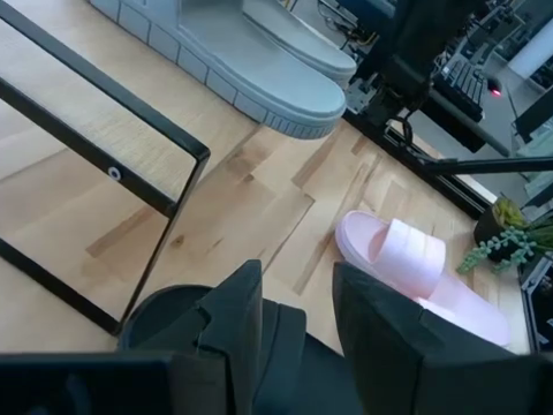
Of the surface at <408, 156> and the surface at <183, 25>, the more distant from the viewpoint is the surface at <408, 156>.
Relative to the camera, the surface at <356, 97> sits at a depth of 76.7 centimeters.
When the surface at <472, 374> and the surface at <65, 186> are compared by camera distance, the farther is the surface at <65, 186>.
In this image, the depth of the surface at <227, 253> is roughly 37.4 centimeters.
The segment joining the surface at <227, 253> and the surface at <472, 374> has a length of 33.7 centimeters.
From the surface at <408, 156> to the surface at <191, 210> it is 48.8 centimeters.
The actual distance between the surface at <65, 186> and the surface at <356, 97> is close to 59.8 centimeters.
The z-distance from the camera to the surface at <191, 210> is 38.7 centimeters.
